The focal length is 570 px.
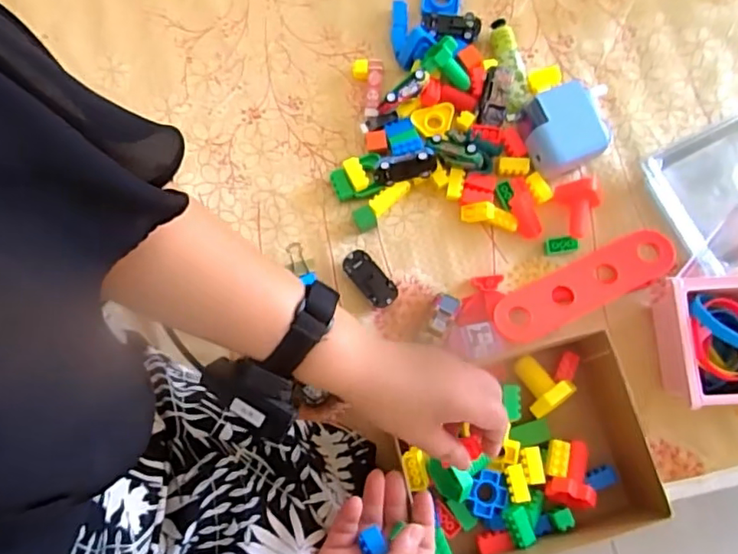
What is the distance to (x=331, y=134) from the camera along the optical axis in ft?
2.080

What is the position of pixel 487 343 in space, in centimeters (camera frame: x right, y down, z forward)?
(12.1, 6.8, 58.0)

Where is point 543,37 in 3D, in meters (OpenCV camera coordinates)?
(0.200, -0.276, 0.653)

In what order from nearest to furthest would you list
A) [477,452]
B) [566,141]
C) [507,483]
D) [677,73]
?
[477,452]
[507,483]
[566,141]
[677,73]

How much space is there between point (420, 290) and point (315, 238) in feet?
0.409

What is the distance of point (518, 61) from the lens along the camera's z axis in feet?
2.049

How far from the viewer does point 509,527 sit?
493mm

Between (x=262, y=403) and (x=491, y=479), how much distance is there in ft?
0.801

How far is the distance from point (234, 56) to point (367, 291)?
0.312 meters

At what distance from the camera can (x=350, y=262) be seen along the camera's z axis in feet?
1.905

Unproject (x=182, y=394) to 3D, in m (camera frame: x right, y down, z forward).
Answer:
(-0.154, 0.097, 0.468)

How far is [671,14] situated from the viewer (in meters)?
0.654

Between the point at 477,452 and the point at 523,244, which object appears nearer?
the point at 477,452

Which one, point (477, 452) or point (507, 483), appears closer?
point (477, 452)

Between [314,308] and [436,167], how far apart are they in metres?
0.282

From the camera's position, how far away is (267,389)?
379mm

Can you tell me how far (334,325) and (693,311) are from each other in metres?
0.341

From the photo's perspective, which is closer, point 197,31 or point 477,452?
point 477,452

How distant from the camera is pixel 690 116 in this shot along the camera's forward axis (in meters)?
0.629

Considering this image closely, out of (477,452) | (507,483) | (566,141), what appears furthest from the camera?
(566,141)

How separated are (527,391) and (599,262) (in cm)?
16.5

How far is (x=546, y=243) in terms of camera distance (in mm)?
599

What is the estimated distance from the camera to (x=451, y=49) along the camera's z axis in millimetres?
595
